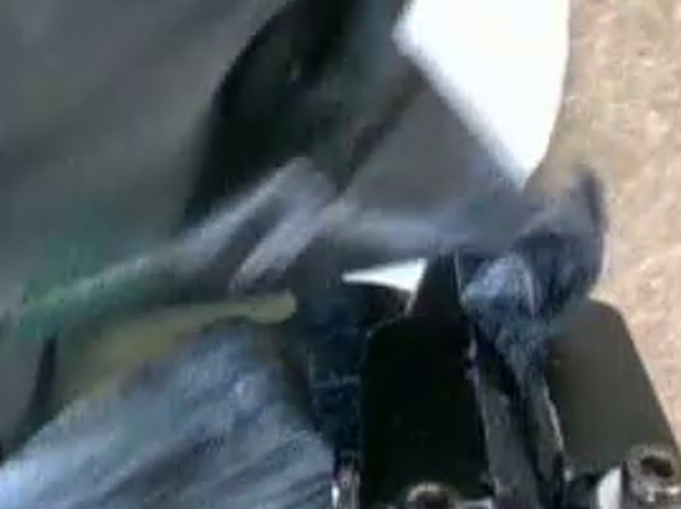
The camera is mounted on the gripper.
Judge whether the surface at (667, 343) lies more than 90 centimetres away from the camera. Yes or no?
no
Checking: how far is the surface at (588, 29) from my camera right now, in cm?
38.6 centimetres
Distance from the surface at (667, 343) to the surface at (593, 56), in cm?
10.6 centimetres
Is the separation between the surface at (565, 11) and the camera under 90 centimetres? Yes or no?
yes
